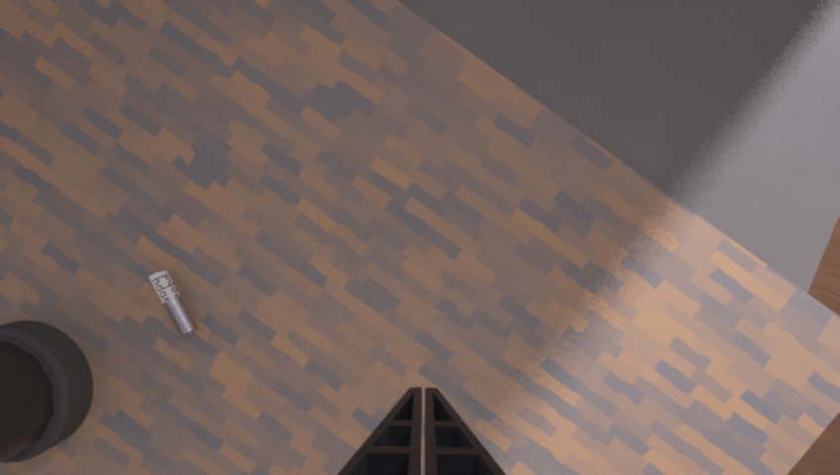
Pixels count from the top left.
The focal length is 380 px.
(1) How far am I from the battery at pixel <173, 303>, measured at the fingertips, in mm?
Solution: 193 mm
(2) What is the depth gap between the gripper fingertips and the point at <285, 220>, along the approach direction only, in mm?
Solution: 112 mm
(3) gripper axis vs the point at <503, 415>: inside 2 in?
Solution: no
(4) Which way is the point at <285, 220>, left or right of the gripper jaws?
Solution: left
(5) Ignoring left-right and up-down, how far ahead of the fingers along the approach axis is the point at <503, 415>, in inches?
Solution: 4 in
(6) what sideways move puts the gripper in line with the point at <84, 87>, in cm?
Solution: left by 22 cm
